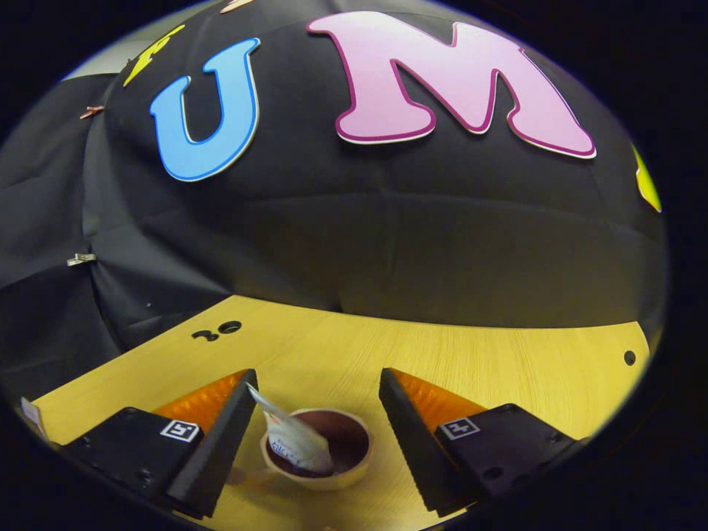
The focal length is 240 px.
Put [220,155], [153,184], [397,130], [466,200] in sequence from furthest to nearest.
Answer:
[153,184]
[220,155]
[466,200]
[397,130]

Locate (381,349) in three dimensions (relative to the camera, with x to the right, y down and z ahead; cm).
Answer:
(4.8, 14.9, 35.4)

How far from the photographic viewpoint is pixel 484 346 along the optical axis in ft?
1.055

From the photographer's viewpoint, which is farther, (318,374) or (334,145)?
(318,374)

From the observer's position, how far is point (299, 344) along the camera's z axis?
0.380 meters

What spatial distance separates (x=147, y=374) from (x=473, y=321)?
59.8 centimetres

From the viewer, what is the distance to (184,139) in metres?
0.296

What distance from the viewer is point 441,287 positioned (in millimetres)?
347

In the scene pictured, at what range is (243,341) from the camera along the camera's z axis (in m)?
0.387

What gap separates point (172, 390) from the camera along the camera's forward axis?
24.4 centimetres

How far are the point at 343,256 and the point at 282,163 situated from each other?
18.4 centimetres

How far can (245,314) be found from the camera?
18.74 inches

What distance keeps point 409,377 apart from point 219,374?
0.321 metres

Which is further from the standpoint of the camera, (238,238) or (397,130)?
(238,238)

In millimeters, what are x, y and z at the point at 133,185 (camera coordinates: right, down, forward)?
(-581, -261, 395)

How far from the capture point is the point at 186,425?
5.5cm
